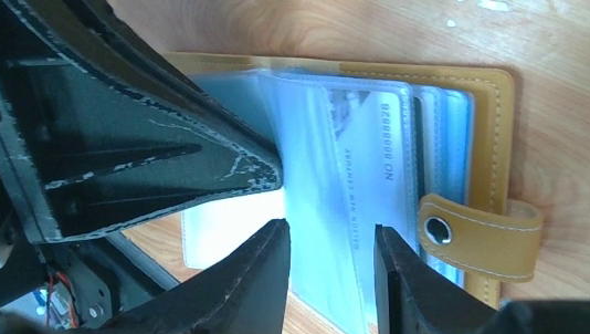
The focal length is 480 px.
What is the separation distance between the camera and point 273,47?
185mm

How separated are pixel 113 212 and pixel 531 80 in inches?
5.69

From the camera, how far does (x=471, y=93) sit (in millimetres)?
134

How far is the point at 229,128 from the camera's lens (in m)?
0.172

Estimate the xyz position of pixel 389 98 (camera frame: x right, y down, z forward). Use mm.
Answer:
(28, -20, 140)

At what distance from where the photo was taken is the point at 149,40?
0.233 m

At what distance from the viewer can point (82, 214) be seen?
0.172 metres

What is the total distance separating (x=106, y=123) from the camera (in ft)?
0.522

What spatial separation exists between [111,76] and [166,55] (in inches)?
3.42

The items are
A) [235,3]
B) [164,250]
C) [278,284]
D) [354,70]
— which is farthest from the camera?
[164,250]

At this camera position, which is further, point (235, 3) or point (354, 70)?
point (235, 3)

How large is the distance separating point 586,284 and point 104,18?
0.571 feet

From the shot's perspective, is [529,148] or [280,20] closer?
[529,148]

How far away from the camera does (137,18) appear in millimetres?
233

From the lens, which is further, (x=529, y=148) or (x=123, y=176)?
(x=123, y=176)

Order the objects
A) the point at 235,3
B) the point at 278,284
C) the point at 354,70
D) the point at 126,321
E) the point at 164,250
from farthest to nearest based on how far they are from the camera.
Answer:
the point at 164,250 → the point at 235,3 → the point at 354,70 → the point at 278,284 → the point at 126,321

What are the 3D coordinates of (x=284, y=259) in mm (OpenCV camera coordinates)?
(-3, 28, 143)

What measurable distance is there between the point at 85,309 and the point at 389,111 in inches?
13.37

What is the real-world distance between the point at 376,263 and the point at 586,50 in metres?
0.080

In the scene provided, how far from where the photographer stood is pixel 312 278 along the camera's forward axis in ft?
0.629

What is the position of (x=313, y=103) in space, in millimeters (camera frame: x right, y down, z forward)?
(7, -21, 161)

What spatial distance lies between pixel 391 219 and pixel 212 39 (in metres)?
0.109

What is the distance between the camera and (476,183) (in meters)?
0.140
